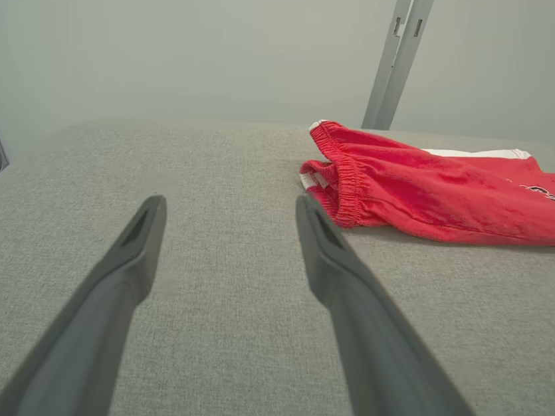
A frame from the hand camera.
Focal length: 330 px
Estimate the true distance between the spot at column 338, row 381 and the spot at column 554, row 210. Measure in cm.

24.9 cm

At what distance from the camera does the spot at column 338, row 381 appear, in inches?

8.3 in

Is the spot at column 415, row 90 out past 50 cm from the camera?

Yes

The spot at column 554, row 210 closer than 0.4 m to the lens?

Yes

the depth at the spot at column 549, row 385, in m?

0.232 m

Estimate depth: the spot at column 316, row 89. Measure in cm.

77.2 cm

